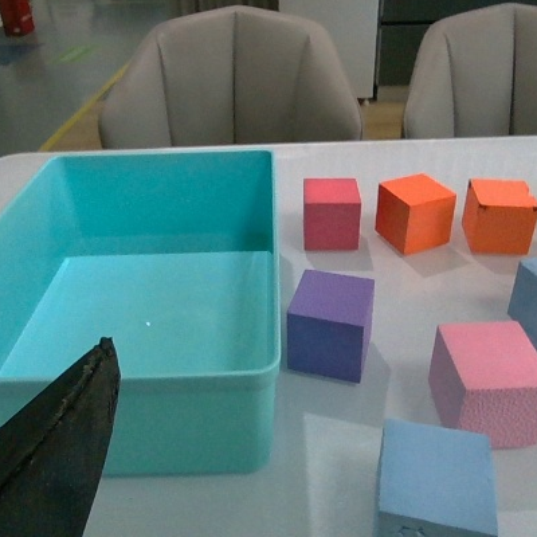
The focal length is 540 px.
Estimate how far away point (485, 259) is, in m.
0.567
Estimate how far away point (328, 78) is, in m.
0.958
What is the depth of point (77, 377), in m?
0.086
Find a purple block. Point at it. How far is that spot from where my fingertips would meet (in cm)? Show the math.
Where the fingertips would meet: at (320, 335), depth ≈ 10.2 cm
Purple block: at (329, 316), depth ≈ 39.2 cm
Forward = object depth − fingertip depth = 39.2 − 10.2 = 29.0 cm
Right of the fingertips ≈ 3.2 cm
Down from the fingertips ≈ 4.7 cm
Straight-line distance = √(forward² + right² + down²) = √(29.0² + 3.2² + 4.7²) = 29.6 cm
